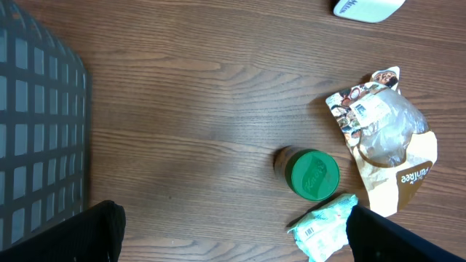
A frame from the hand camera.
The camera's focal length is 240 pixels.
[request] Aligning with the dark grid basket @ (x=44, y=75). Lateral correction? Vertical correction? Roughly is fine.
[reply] Left: 18 centimeters; up: 2 centimeters.
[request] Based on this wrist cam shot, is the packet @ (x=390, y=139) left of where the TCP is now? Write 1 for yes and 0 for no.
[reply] 0
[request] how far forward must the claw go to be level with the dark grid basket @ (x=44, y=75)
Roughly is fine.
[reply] 15 centimeters.
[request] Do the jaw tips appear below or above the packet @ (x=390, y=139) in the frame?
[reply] Below.
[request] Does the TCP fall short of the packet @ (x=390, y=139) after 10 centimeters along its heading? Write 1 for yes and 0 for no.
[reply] 1
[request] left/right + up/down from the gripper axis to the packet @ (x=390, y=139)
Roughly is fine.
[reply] Right: 24 centimeters; down: 10 centimeters.
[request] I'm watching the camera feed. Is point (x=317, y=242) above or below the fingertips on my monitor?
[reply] Below.
